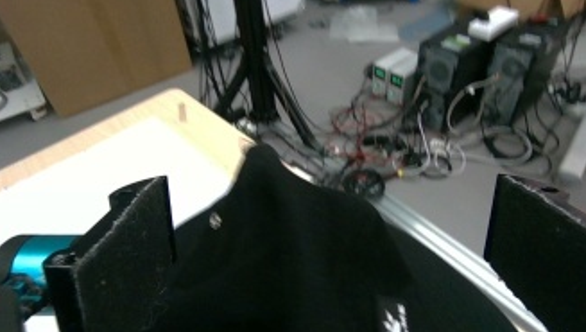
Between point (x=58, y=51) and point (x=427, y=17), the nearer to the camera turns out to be point (x=58, y=51).
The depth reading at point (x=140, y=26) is 1.90 m.
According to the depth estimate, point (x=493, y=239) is 0.10 m from the camera.
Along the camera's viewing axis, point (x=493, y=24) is 1.43 m out.
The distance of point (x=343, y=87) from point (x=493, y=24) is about 0.70 m.
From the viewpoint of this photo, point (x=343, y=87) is 1.92 m away.
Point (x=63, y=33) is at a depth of 1.74 m.
